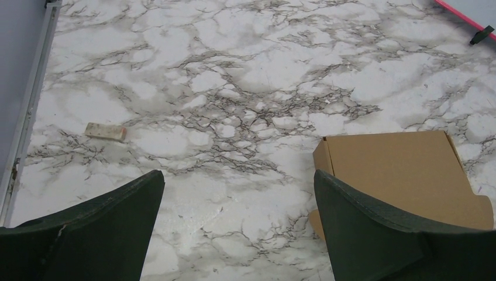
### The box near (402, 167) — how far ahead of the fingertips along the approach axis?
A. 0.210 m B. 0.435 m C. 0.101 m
C

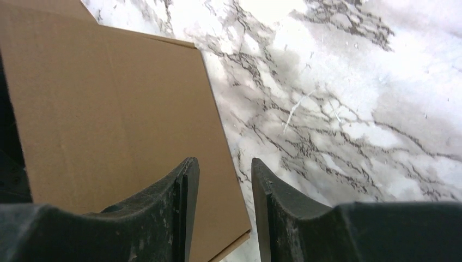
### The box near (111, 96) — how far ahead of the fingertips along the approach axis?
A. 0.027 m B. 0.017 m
A

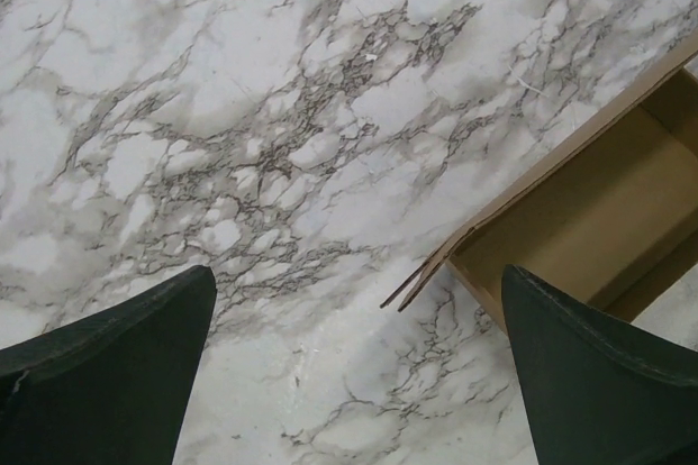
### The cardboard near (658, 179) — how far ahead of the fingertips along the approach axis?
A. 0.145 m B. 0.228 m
A

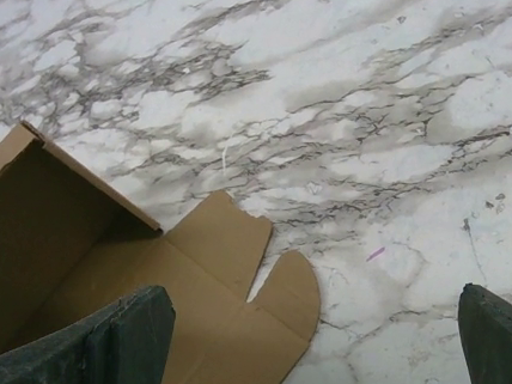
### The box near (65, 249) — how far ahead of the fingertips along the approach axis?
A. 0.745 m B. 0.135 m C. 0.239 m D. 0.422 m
B

